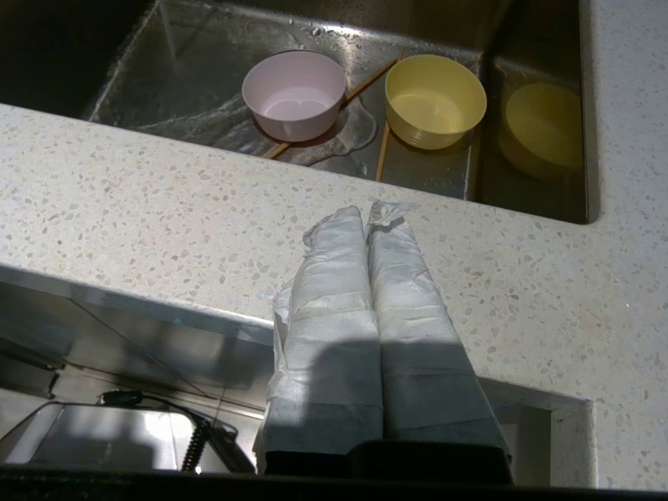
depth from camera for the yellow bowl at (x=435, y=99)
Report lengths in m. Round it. 0.56 m
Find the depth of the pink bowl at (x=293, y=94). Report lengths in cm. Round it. 55 cm
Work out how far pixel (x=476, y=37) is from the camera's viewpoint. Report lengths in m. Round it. 0.60 m
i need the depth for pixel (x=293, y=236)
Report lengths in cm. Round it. 24 cm
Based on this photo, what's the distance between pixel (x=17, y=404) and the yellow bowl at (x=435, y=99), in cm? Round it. 105 cm
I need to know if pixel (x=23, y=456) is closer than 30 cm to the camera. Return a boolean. false
